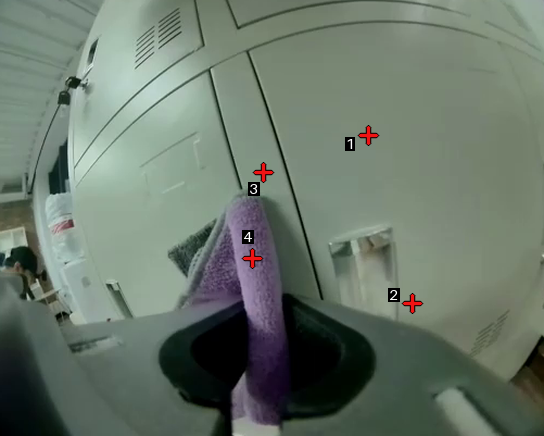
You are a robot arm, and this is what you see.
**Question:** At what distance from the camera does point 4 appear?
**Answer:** 0.090 m

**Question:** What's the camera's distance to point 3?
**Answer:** 0.103 m

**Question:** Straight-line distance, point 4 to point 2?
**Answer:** 0.132 m

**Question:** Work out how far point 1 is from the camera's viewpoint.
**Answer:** 0.086 m

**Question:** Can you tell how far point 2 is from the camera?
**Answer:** 0.099 m

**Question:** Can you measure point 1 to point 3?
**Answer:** 0.071 m

